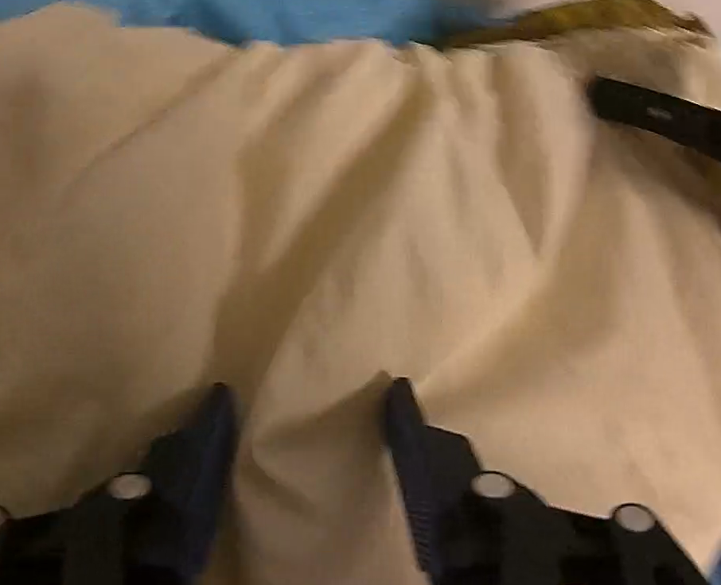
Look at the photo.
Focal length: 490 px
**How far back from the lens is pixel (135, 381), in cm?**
Around 10.4 cm.

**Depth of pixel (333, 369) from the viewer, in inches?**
Roughly 4.5 in.

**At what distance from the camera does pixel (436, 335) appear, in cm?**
That's 12.7 cm.

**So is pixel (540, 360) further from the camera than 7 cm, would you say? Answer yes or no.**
yes

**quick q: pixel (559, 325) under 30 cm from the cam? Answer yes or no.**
yes

